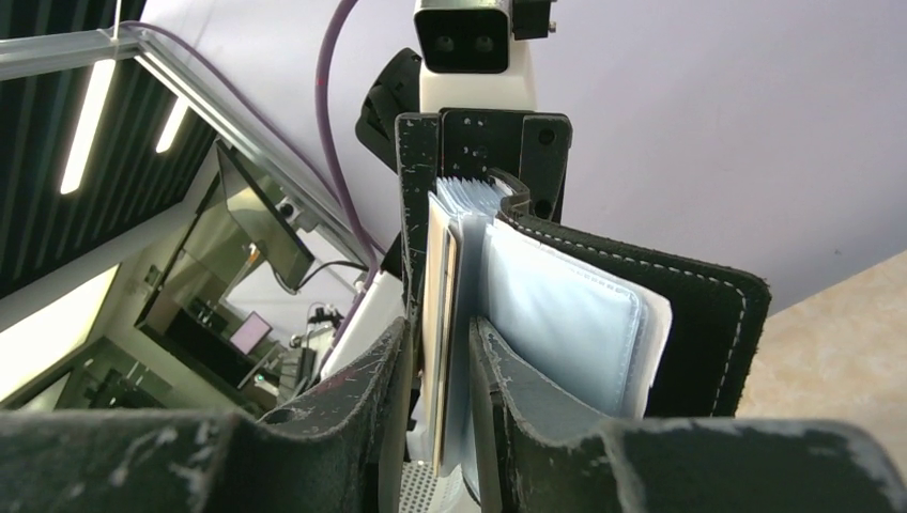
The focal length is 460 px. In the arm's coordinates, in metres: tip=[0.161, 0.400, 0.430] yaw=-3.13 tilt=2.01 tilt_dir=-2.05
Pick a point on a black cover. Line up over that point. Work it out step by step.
Black cover: at (696, 322)
Going straight down, the gripper lands at: (449, 330)
Gap right in the image ≈ 0.052 m
Gap up in the image ≈ -0.052 m
Image right, in the arm's axes = (cos(yaw), sin(yaw)) = (cos(-3.13), sin(-3.13)) = (-1.000, -0.012)
Image up, in the arm's axes = (-sin(yaw), cos(yaw)) = (0.012, -1.000)
Move = gap right * image right + gap up * image up = 0.052 * (-1.000, -0.012) + (-0.052) * (0.012, -1.000) = (-0.053, 0.051) m
Goal = tip + move = (0.161, 0.400) + (-0.053, 0.051) = (0.108, 0.451) m
Distance to move = sqrt((-0.053)^2 + 0.051^2) = 0.074 m
Lined up before moving (within 0.02 m)? 0.074 >= 0.02, so no
